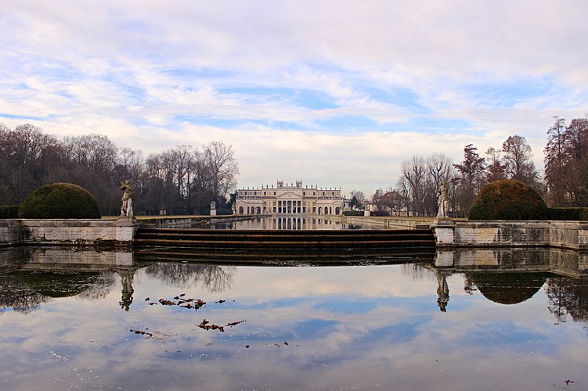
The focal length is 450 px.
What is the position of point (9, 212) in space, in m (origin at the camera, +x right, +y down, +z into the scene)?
(-12.95, 0.77, 20.82)

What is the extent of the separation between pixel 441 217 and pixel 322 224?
2473 centimetres

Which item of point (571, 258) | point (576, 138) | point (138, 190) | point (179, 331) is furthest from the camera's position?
point (138, 190)

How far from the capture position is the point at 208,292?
842 centimetres

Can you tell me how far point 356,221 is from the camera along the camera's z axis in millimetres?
46891

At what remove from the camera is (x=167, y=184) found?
60.2 metres

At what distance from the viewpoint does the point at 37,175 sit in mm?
43754

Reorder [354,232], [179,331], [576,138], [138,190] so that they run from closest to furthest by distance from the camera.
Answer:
[179,331] < [354,232] < [576,138] < [138,190]

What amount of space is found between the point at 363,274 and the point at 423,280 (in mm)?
1413

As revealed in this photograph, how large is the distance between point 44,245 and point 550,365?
1849 cm

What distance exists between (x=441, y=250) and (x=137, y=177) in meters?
53.5

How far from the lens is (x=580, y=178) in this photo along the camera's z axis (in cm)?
3060

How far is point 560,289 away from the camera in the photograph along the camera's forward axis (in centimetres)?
889

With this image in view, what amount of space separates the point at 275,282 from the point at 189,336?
392cm

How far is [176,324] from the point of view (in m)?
6.26

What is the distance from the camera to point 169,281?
31.4 feet

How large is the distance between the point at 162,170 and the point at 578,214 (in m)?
60.1

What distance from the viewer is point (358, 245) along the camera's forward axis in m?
16.7

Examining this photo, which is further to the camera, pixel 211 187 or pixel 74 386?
pixel 211 187

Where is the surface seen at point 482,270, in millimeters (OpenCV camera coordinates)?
(4792, 1900, 11511)

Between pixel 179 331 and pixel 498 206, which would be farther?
pixel 498 206

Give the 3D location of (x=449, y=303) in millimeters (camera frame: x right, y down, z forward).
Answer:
(2597, 1804, 7599)

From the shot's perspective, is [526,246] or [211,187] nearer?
[526,246]
